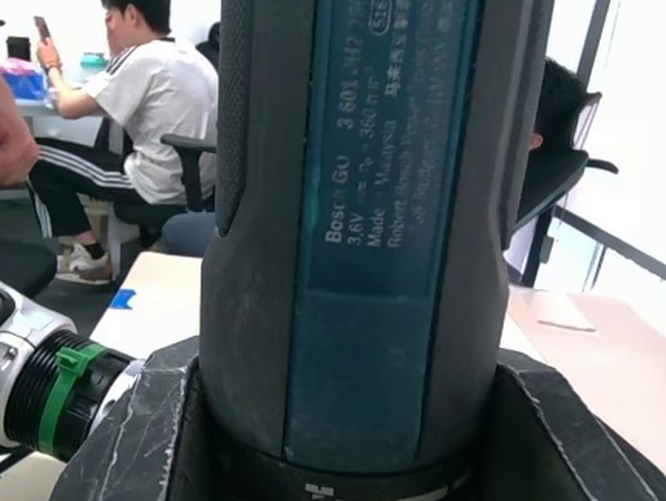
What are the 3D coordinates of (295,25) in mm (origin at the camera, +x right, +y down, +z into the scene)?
(-4, -22, 60)

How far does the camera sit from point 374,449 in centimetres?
6.7

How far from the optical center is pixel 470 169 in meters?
0.062

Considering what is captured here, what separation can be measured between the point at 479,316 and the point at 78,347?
24.9 cm

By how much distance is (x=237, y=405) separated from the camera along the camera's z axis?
0.070m

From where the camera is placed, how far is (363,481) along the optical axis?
0.225 ft

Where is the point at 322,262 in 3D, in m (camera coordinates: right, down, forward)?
(-0.001, 0.001, 0.063)

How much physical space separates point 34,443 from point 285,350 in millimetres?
243

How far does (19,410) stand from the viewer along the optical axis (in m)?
0.255

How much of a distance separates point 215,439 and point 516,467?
3.6 centimetres

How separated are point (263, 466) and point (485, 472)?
0.097 ft

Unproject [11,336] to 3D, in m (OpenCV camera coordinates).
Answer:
(-0.147, 0.039, 0.268)

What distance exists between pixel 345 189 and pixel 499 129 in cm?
1.7

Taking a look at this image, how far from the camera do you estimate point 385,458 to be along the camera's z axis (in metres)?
0.068

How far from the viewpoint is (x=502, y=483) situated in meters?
0.074

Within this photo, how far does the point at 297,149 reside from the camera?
0.062 metres

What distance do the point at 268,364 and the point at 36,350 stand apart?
237 millimetres

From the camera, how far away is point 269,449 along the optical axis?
0.069 m
